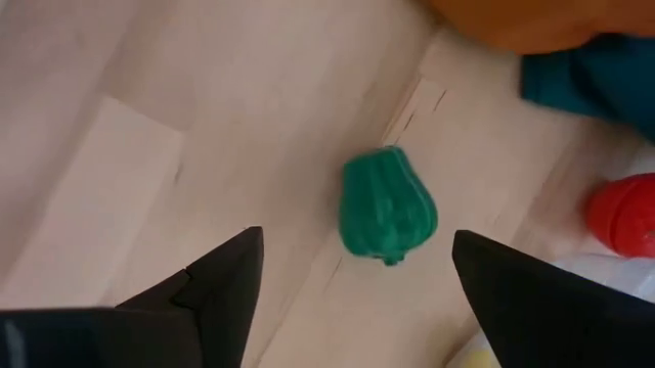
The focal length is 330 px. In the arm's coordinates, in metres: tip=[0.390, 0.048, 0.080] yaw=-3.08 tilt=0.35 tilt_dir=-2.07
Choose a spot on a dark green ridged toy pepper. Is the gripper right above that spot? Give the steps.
Dark green ridged toy pepper: at (387, 210)
Spot straight below the gripper: (317, 211)
Offset right in the picture ≈ 0.027 m
Offset up in the picture ≈ 0.004 m
Picture right, in the arm's axes = (cos(yaw), sin(yaw)) = (cos(-3.08), sin(-3.08)) = (-0.998, -0.062)
Picture up, in the arm's axes = (-sin(yaw), cos(yaw)) = (0.062, -0.998)
Move = offset right · picture right + offset up · picture up = 0.027 · (-0.998, -0.062) + 0.004 · (0.062, -0.998) = (-0.027, -0.006) m
Goal = tip + move = (0.390, 0.048) + (-0.027, -0.006) = (0.363, 0.042) m
Distance to move = √((-0.027)² + (-0.006)²) = 0.028 m
Lined up (within 0.02 m)? 0.028 ≥ 0.02, so no
